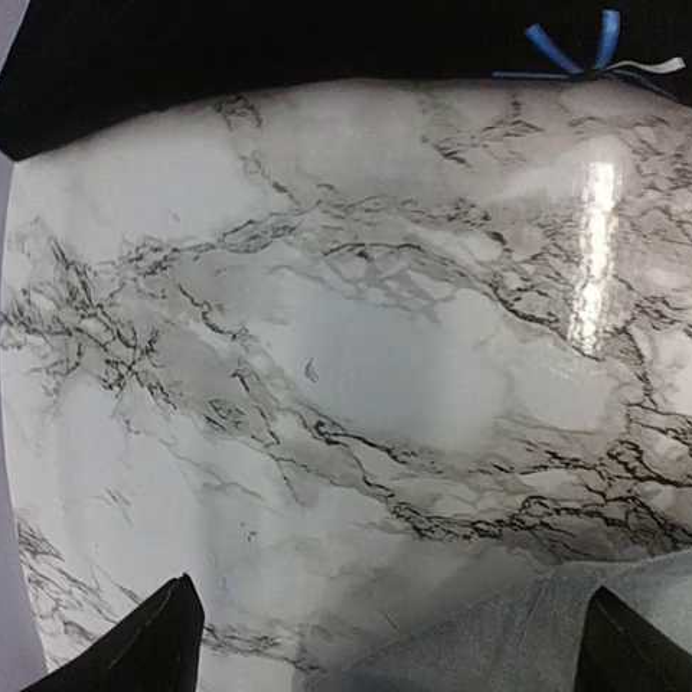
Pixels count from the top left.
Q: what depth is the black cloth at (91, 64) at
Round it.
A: about 5 inches
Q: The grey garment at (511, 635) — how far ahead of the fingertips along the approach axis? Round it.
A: about 1 inch
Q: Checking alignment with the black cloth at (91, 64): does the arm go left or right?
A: left
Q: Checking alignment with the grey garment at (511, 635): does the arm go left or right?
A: right
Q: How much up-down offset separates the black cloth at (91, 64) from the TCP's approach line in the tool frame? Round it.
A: up by 5 inches
